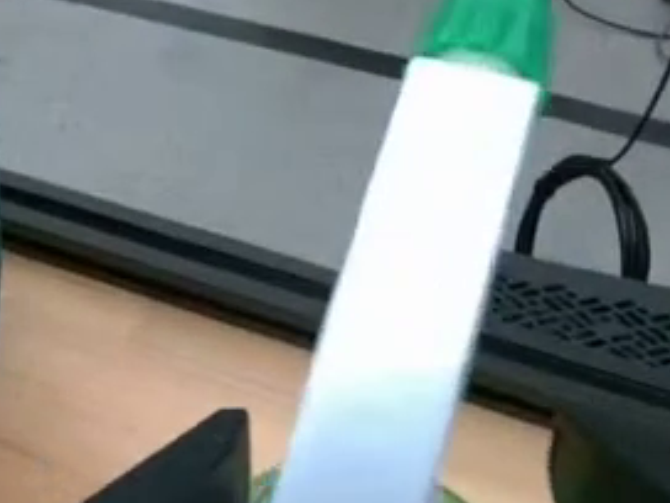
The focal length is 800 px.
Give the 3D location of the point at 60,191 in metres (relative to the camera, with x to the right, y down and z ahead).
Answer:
(-0.094, -0.020, 0.271)

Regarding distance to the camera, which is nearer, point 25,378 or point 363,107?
point 25,378

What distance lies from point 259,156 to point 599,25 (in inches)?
32.19

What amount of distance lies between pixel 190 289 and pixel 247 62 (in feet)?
4.708

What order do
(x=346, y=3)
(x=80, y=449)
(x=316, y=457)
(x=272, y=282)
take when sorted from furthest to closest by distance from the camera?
1. (x=346, y=3)
2. (x=272, y=282)
3. (x=80, y=449)
4. (x=316, y=457)

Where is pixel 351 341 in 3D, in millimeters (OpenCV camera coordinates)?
(1, 8, 73)

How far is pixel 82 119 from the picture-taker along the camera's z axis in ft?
4.983

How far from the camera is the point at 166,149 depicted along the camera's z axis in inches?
58.03

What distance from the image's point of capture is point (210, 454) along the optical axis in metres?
0.086

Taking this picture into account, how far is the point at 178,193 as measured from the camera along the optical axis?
1404 millimetres

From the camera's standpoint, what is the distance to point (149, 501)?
74 millimetres

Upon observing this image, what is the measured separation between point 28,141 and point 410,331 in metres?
1.535

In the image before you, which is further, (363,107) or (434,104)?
(363,107)

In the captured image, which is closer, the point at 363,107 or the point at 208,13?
the point at 363,107

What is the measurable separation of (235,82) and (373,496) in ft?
5.177

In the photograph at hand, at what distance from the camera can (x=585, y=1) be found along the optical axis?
5.875 ft

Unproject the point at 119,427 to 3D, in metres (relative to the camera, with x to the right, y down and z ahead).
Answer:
(-0.066, 0.054, 0.238)

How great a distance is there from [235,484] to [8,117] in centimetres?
158.4

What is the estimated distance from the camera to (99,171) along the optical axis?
4.709ft

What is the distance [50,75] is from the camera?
62.98 inches

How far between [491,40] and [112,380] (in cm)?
19.3

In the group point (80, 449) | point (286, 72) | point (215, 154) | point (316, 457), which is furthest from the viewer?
point (286, 72)

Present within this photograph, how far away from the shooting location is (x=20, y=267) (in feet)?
0.897
